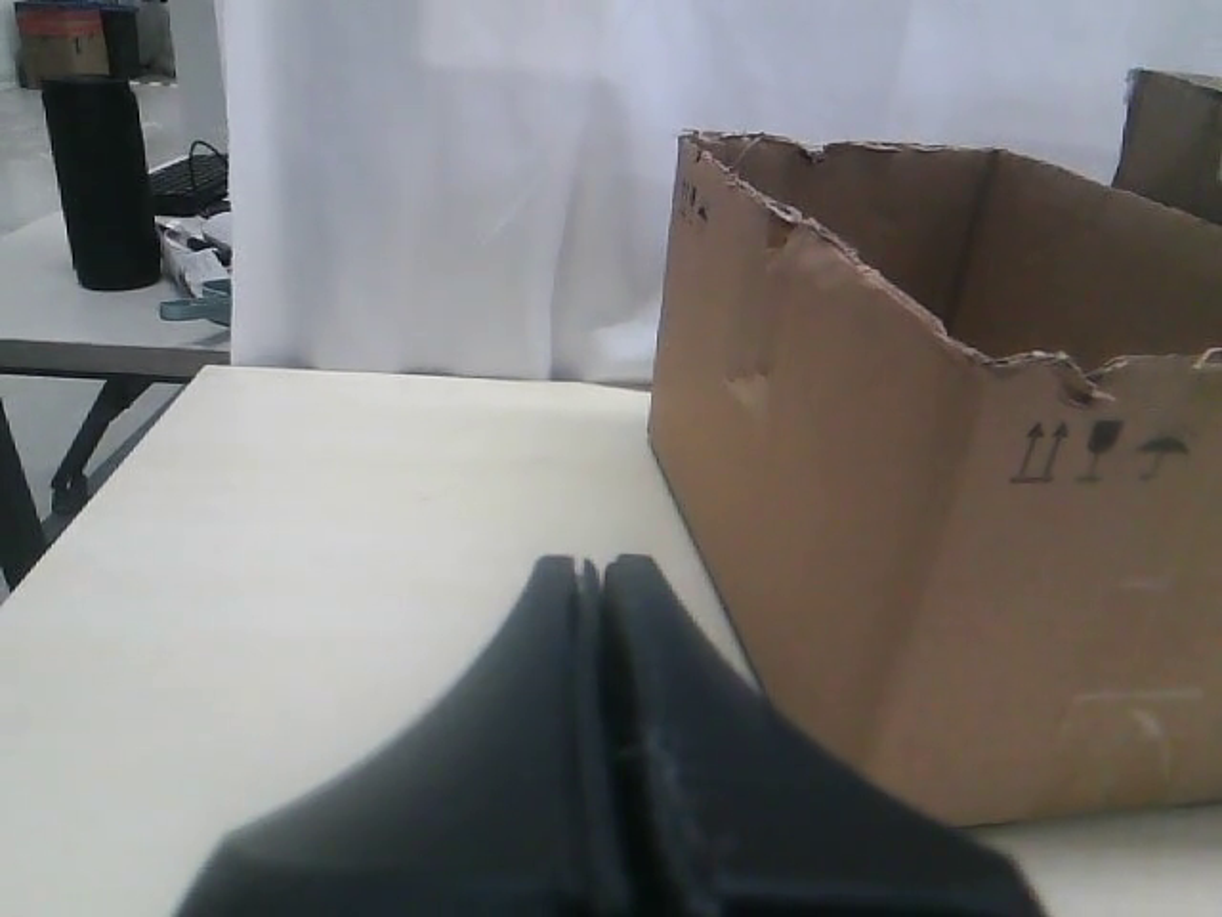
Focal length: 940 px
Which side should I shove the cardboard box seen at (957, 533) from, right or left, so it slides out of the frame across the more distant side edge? Right.
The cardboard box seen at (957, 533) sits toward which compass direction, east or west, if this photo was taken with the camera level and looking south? West.
